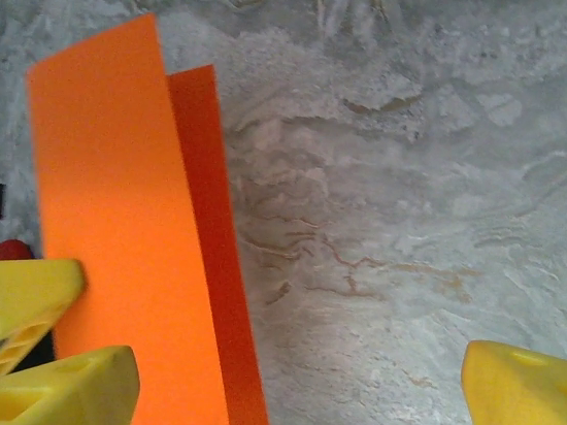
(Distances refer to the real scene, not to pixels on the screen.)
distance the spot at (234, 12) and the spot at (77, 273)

About 0.174 m, straight-line.

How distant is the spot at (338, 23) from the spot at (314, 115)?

Somewhere around 0.045 m.

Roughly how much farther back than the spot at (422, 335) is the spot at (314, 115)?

Around 0.033 m, I think.

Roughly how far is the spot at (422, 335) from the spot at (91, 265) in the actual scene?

Best guess: 0.151 m.

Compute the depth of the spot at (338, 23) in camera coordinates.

It's 0.195 m away.

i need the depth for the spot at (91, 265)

Looks like 0.183 m.

